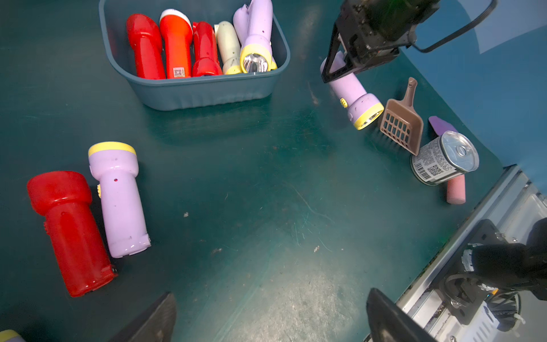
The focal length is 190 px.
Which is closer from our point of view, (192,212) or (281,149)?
(192,212)

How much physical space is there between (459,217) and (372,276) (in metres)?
0.222

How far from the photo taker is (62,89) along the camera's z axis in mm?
257

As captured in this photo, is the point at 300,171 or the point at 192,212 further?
the point at 300,171

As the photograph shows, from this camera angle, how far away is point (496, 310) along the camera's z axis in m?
0.305

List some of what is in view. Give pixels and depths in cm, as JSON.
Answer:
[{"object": "red flashlight", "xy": [70, 231], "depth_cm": 18.6}]

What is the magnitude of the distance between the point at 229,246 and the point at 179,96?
0.198 m

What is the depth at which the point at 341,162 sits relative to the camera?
330 mm

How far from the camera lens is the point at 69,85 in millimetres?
260

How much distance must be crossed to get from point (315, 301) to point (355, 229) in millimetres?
115

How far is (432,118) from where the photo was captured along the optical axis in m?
0.415

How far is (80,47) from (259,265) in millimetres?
392

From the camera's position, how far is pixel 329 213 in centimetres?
29.7

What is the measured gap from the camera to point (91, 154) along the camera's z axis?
0.674 ft

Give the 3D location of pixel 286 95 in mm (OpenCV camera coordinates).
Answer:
(28, -138, 345)

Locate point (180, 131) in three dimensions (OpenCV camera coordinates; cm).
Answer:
(-13.1, -6.2, 27.8)

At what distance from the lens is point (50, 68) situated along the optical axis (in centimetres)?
26.2

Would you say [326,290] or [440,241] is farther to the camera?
[440,241]
